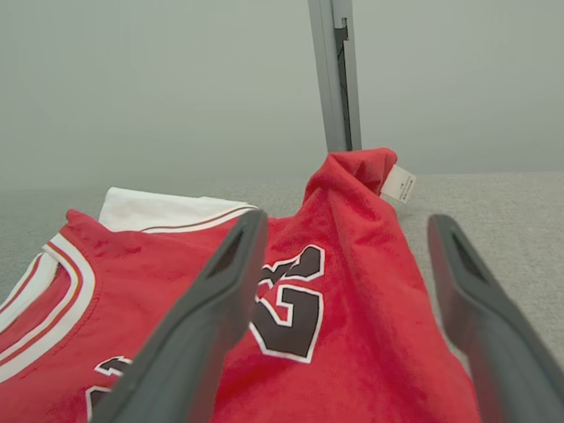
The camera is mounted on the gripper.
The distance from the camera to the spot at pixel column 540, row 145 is 24.8in.
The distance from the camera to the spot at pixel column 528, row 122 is 24.3in.
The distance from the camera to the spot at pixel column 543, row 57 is 22.2in.
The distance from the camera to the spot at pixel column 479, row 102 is 24.7in.
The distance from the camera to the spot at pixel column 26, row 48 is 31.7in.
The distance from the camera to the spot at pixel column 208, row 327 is 3.0in.
